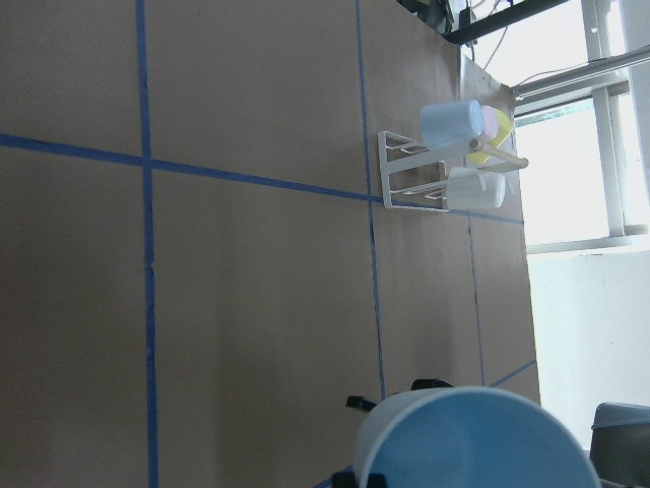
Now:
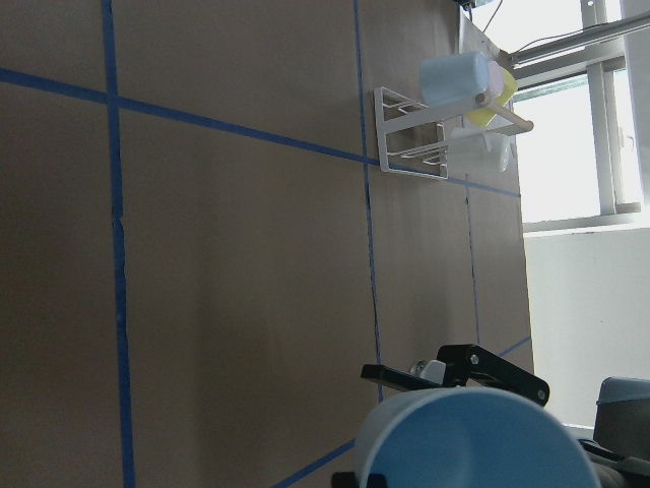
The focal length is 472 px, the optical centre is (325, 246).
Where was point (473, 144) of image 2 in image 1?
[470, 183]
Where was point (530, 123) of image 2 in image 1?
[525, 160]
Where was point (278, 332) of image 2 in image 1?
[289, 361]
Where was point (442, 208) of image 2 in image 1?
[444, 239]
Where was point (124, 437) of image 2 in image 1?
[153, 457]
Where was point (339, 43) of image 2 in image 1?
[345, 93]
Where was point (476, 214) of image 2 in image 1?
[479, 242]
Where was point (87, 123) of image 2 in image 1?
[125, 184]
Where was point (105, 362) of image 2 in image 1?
[138, 390]
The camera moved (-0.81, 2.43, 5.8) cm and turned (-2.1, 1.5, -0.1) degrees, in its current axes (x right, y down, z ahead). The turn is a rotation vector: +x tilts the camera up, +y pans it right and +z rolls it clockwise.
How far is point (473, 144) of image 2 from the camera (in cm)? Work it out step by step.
Match in image 1: (470, 183)
Lens distortion: small
Corrected for the turn = (470, 183) rotated by (2.1, -1.5, 0.1) degrees = (457, 166)
Disparity in y = 166 - 144 = 22 px
Pixels from centre = 166 - 246 = -80 px
Depth = (focal length * move down - pixels from centre * move ahead) / disparity = (472 * 2.43 - (-80) * 5.8) / 22 = (1146.96 - (-464)) / 22 = 1610.96 / 22 = 73.2 cm
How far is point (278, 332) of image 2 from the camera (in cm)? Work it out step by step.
Match in image 1: (289, 361)
Lens distortion: small
Corrected for the turn = (289, 361) rotated by (2.1, -1.5, 0.1) degrees = (277, 343)
Disparity in y = 343 - 332 = 11 px
Pixels from centre = 343 - 246 = 97 px
Depth = (focal length * move down - pixels from centre * move ahead) / disparity = (472 * 2.43 - 97 * 5.8) / 11 = (1146.96 - 562.6) / 11 = 584.36 / 11 = 53.1 cm
